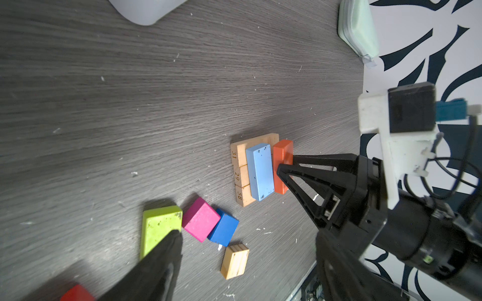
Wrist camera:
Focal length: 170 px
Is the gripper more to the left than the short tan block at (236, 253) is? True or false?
false
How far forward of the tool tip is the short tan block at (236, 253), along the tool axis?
6.7 cm
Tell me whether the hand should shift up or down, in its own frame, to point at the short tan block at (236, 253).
down
